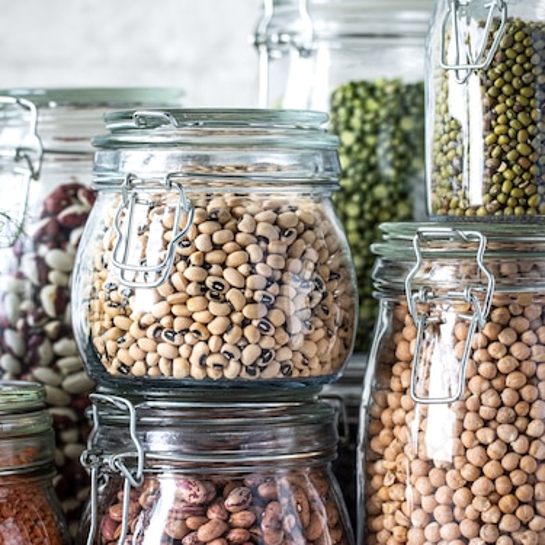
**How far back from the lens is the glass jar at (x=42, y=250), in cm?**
~109.2 cm

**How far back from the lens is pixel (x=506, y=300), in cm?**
~97.6 cm

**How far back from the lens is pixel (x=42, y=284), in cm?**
~109.1 cm

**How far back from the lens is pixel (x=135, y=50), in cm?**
~136.7 cm

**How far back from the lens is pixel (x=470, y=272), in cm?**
~98.4 cm

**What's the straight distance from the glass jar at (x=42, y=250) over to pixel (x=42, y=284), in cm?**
~1.5 cm

